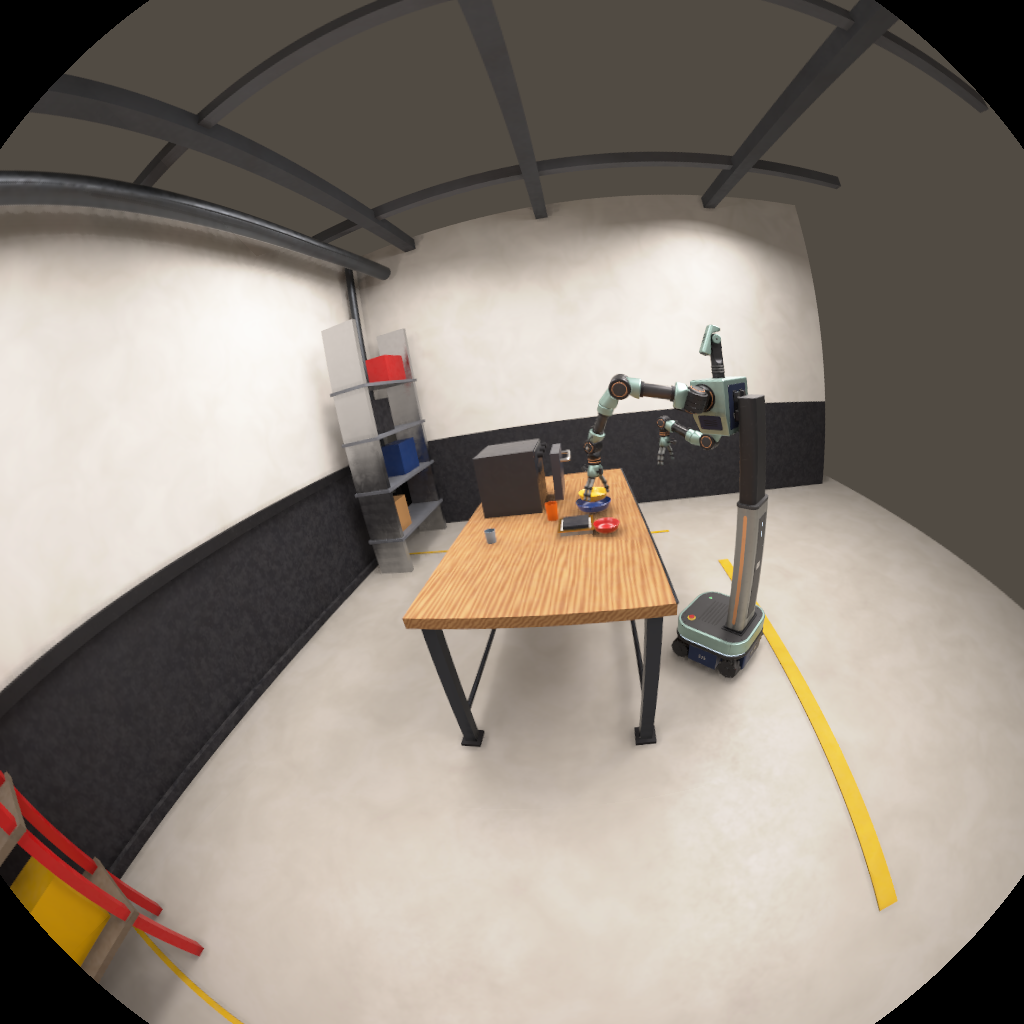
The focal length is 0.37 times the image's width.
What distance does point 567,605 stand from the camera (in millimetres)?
1282

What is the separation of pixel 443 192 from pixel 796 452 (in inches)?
192.95

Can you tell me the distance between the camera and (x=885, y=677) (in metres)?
1.218

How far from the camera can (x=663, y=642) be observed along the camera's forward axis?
212.2 centimetres

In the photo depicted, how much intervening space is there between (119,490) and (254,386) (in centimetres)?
144.3

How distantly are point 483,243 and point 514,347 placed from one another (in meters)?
1.339

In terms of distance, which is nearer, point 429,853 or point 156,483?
point 429,853

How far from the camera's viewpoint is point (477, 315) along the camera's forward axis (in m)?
3.900

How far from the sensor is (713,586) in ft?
8.304

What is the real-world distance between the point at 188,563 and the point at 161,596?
0.287 m

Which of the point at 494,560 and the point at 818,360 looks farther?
the point at 818,360

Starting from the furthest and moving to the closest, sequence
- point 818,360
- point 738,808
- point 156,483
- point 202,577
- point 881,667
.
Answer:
point 818,360 > point 202,577 > point 156,483 > point 881,667 > point 738,808

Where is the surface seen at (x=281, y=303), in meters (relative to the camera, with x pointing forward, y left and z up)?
(2.652, 2.115, 1.913)

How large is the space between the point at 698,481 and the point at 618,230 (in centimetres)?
309.3

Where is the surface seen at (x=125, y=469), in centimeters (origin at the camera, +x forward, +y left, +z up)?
(134.6, 221.7, 24.4)

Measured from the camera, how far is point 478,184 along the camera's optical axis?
250.6 centimetres

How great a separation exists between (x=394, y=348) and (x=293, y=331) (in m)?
1.323

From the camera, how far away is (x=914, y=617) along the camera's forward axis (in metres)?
1.448

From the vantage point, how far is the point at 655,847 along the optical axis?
0.970 m

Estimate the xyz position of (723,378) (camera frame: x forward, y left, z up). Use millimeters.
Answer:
(1427, -939, 593)

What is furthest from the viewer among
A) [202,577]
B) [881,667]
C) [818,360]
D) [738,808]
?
[818,360]

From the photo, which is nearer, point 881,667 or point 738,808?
point 738,808

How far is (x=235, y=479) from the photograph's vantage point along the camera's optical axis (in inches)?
88.62
